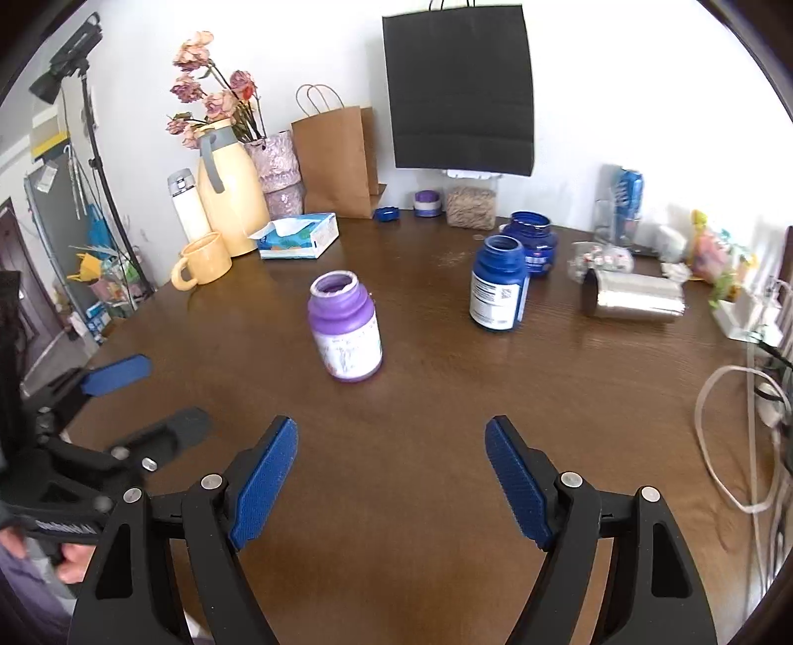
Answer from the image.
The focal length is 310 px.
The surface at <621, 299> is 1.7 inches above the table.
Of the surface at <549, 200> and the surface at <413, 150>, the surface at <549, 200> is lower.
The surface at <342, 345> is 2.1 inches above the table.
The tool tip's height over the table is 4.8 inches.
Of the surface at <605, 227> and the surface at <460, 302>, the surface at <460, 302> is lower.
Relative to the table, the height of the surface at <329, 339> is 2.4 inches.
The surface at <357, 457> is 0.0 inches above the table.
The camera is 9.2 inches above the table.
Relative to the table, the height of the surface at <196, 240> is 3.0 inches.
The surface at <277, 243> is 1.6 inches above the table.
